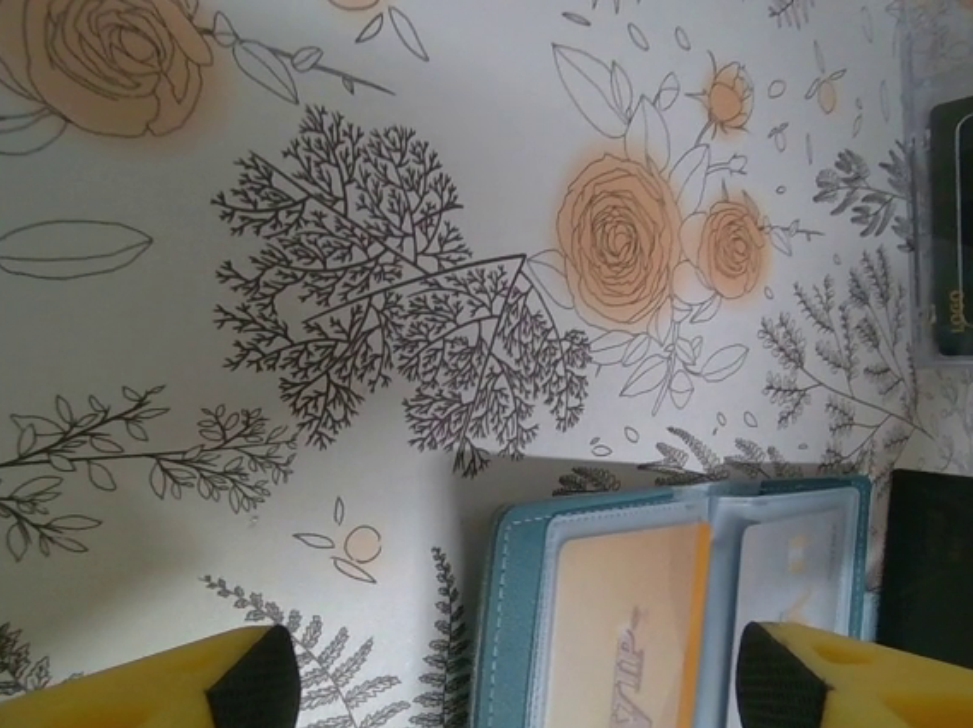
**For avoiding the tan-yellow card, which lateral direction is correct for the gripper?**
left

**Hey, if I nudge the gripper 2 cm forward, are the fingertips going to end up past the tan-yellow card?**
No.

